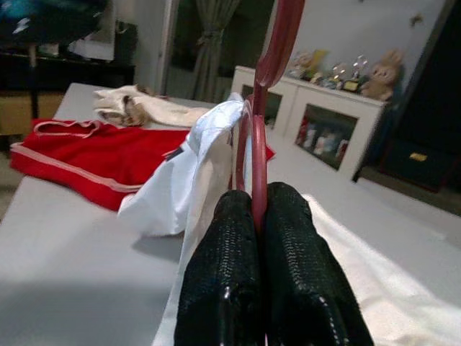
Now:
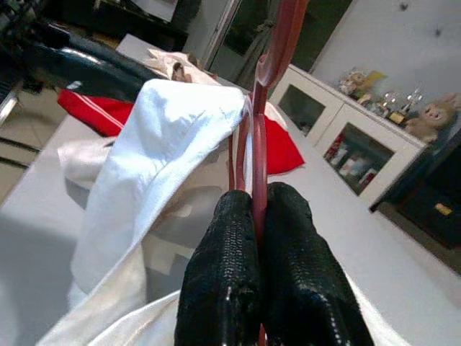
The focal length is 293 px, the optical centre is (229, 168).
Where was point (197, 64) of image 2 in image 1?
[147, 92]
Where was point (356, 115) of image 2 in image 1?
[313, 95]
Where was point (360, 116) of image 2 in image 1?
[317, 94]
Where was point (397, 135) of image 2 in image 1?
[356, 101]
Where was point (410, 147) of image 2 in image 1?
[370, 109]
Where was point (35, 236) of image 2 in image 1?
[11, 304]
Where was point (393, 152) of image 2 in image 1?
[357, 118]
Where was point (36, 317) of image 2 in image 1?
out of view
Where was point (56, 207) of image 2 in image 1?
[29, 269]
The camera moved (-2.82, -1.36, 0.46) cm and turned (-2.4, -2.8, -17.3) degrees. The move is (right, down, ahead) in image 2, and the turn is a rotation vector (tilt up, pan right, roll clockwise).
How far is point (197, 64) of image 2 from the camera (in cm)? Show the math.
Match in image 1: (147, 92)
Lens distortion: small
Without the rotation = (147, 92) rotated by (2.4, 2.8, 17.3) degrees = (189, 61)
Shift in x = 189 - 197 = -8 px, too small to triangulate
Depth by eye ≈ 104.3 cm
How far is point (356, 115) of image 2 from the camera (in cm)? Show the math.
Match in image 1: (313, 95)
Lens distortion: small
Without the rotation = (313, 95) rotated by (2.4, 2.8, 17.3) degrees = (350, 112)
Shift in x = 350 - 356 = -6 px, too small to triangulate
Depth by eye ≈ 121.5 cm
